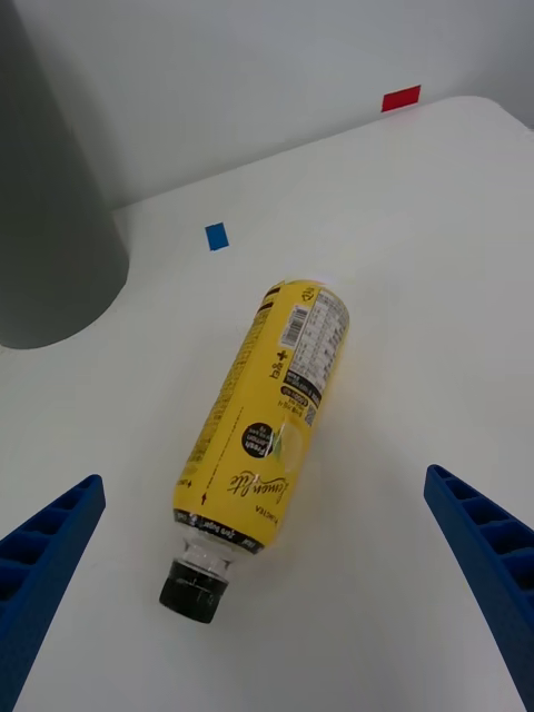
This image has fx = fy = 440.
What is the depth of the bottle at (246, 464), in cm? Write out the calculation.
True size ≈ 20.4 cm
Edges: (178, 612), (327, 289)
Apparent size = √((327 - 178)² + (612 - 289)²) = 356 px
Depth = focal length × true size / apparent size = 440 × 20.4 / 356 = 25.2 cm
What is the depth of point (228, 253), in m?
0.41
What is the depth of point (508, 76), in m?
0.49
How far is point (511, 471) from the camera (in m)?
0.26
